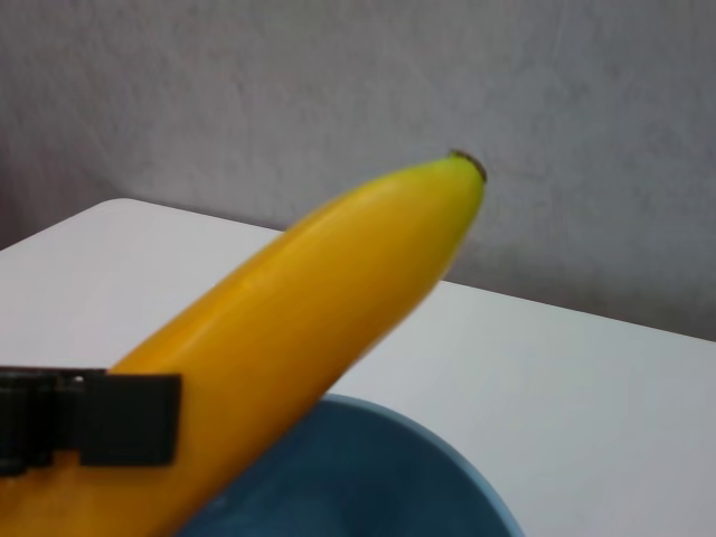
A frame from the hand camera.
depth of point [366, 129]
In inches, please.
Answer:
24.7 in.
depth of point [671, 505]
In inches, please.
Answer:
15.2 in.
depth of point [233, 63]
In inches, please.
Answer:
25.9 in.
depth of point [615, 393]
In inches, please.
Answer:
18.7 in.
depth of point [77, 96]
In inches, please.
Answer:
31.0 in.
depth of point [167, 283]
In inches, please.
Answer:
26.0 in.
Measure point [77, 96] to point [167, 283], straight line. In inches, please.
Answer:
11.2 in.
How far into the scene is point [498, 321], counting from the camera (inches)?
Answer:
22.3 in.
